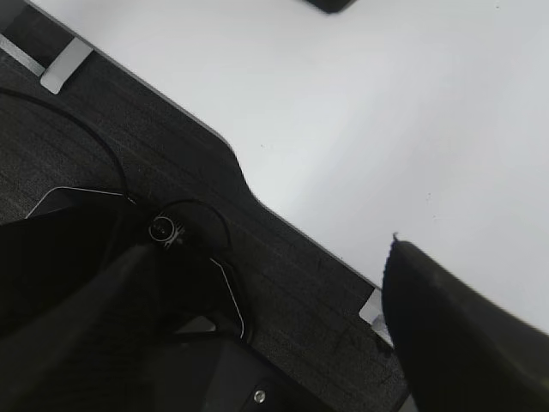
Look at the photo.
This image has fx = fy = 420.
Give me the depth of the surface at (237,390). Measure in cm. Estimated at 27.6 centimetres.
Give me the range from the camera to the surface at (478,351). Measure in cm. It's roughly 7.2 centimetres from the lens.
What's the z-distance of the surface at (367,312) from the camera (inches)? About 37.6 inches.
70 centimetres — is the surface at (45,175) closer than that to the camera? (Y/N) N
